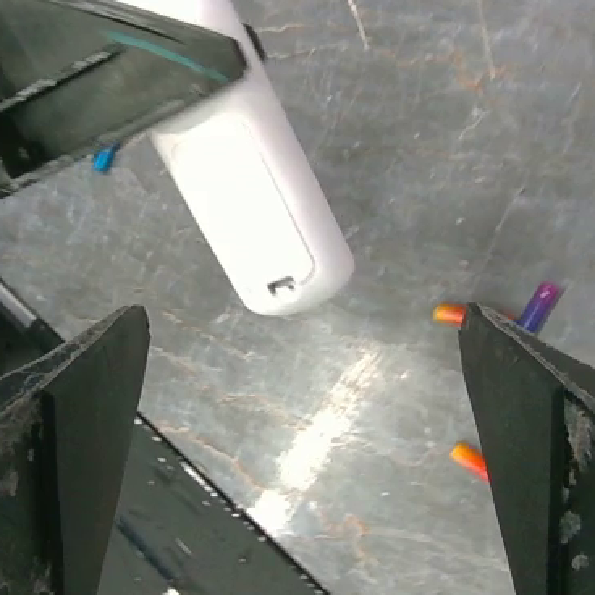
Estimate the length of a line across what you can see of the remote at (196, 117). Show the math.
True size ≈ 4.4 cm
Endpoints: (152, 142), (268, 79)
Apparent size = √((268 − 152)² + (142 − 79)²) = 132 px
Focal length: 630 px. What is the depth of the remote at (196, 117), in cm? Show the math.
Depth = focal length × true size ÷ apparent size = 630 × 4.4 ÷ 132 = 21.0 cm
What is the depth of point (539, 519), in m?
0.101
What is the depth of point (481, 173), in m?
0.378
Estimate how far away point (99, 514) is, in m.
0.115
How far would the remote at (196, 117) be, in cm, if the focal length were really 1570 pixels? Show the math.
Depth = focal length × true size ÷ apparent size = 1570 × 4.4 ÷ 132 = 52.3 cm
